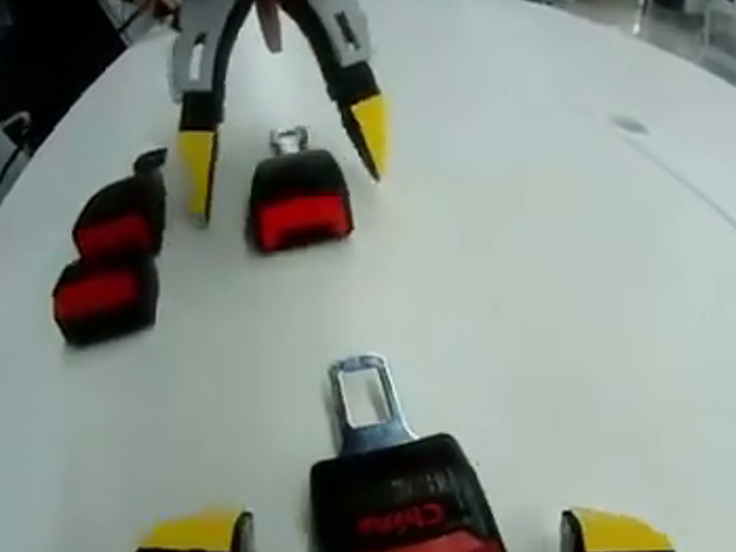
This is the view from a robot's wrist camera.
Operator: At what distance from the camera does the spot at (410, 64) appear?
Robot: Roughly 526 millimetres
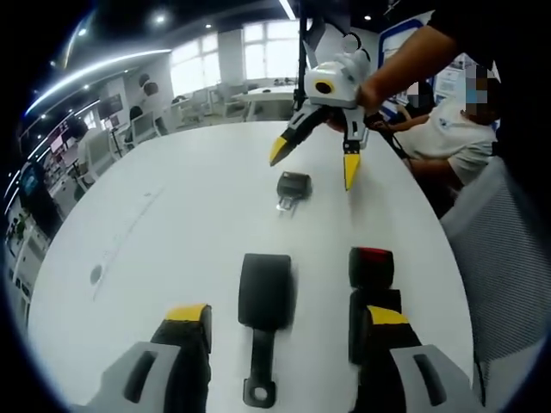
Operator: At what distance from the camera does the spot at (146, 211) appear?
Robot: Roughly 290 millimetres
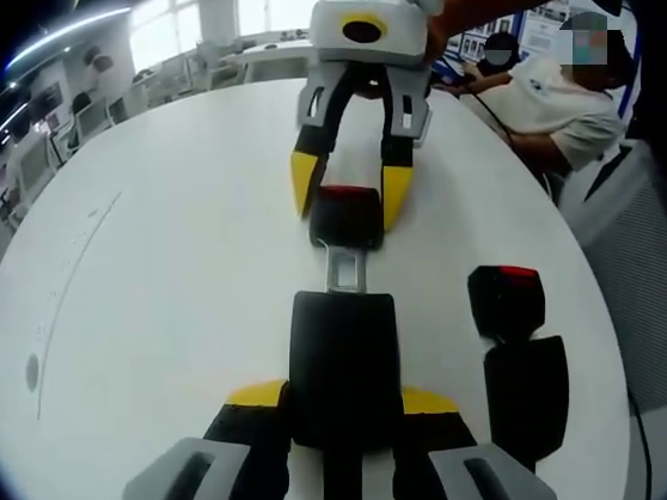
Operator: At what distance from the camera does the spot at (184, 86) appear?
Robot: Roughly 2394 millimetres
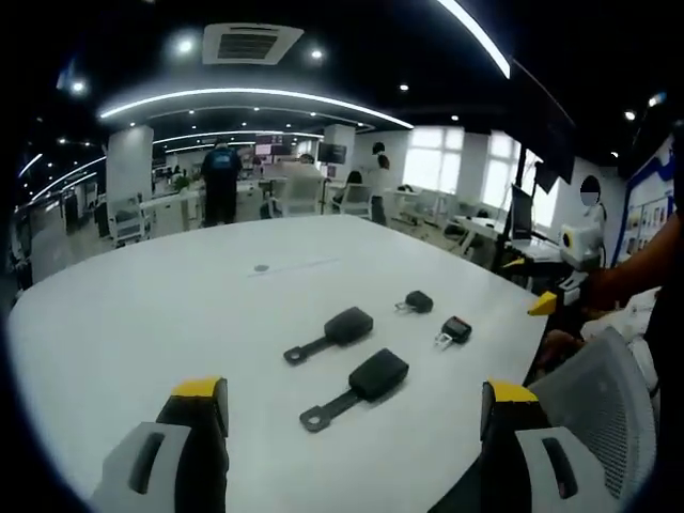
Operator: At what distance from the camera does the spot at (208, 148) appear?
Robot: Roughly 4298 millimetres
